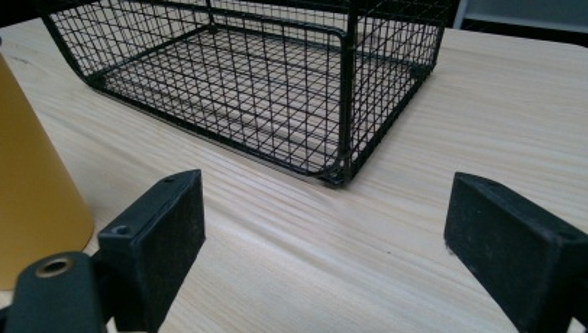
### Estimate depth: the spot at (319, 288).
around 0.164 m

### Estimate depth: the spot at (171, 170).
around 0.236 m

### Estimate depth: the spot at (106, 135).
around 0.274 m

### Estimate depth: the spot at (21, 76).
around 0.373 m

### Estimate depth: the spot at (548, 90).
around 0.292 m

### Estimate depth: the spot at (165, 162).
around 0.243 m

